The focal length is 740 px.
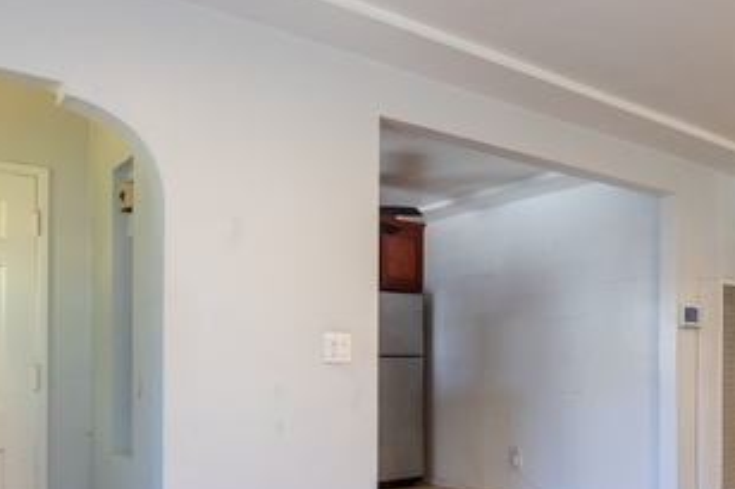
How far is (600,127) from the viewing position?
4157mm

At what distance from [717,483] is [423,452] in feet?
9.66

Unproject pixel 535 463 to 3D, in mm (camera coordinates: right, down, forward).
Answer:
(1350, 1762, 5644)

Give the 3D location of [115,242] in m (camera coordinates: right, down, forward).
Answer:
(-1.14, 0.01, 3.50)

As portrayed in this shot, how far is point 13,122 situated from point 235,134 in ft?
4.55

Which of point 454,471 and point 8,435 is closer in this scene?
point 8,435

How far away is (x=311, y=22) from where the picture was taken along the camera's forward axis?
300cm

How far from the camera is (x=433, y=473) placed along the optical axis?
674cm

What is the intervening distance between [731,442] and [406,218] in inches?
135

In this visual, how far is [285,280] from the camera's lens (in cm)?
294

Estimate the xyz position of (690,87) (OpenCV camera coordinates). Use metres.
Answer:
(1.58, -0.75, 3.64)

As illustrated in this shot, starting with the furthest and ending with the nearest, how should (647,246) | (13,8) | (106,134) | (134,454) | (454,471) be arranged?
(454,471), (647,246), (106,134), (134,454), (13,8)

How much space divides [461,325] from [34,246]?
3.90 m

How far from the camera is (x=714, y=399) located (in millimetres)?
4532

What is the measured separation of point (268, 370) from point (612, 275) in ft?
10.7

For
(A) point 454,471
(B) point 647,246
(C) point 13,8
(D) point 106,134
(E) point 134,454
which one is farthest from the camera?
(A) point 454,471

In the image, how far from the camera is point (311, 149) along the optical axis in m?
3.09

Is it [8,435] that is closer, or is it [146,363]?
[146,363]

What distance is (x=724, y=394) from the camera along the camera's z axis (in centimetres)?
455

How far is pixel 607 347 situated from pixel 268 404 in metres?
3.22

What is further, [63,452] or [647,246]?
[647,246]

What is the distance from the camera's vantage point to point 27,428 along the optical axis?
3494mm

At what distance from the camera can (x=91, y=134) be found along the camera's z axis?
12.7ft
